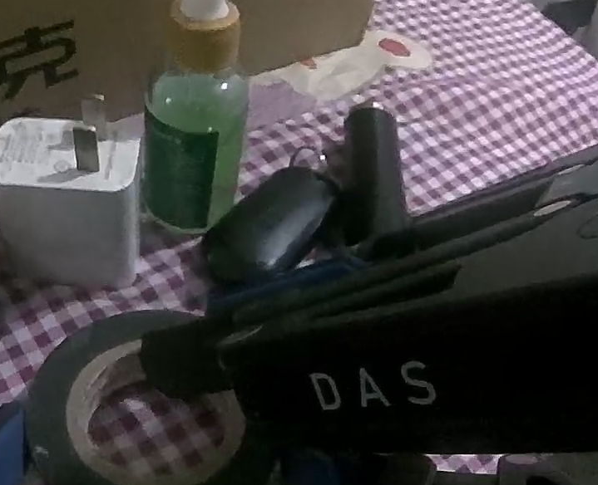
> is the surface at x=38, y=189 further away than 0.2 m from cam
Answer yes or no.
no
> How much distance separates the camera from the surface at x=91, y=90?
about 0.215 m
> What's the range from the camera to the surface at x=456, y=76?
about 0.300 m
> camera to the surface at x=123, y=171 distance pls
about 0.160 m
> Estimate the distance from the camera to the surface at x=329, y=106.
about 0.263 m
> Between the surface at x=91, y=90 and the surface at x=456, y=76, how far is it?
about 0.178 m
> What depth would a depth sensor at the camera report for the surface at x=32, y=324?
about 0.176 m
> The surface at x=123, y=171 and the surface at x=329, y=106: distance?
about 0.125 m
